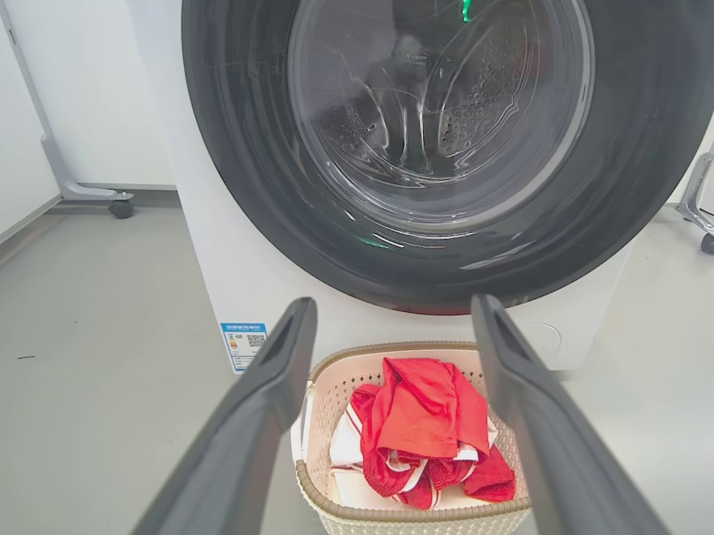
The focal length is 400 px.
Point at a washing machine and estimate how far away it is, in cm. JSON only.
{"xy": [433, 109], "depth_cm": 44.3}
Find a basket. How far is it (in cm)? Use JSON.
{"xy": [350, 368], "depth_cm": 49.5}
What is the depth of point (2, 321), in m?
0.670
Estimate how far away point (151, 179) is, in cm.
92.8
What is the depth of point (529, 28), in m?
0.383
